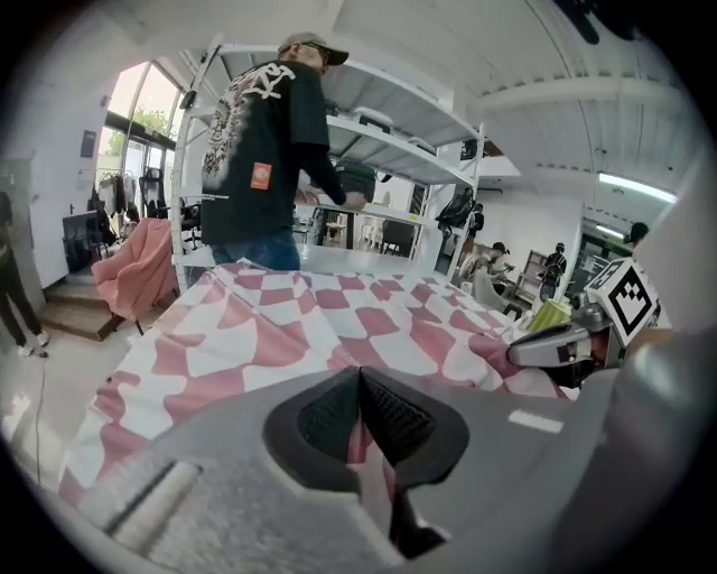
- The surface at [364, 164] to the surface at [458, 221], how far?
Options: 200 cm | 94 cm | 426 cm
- 94 cm
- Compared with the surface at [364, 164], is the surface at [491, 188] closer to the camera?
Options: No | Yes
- No
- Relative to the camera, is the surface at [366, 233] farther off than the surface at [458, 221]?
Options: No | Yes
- Yes
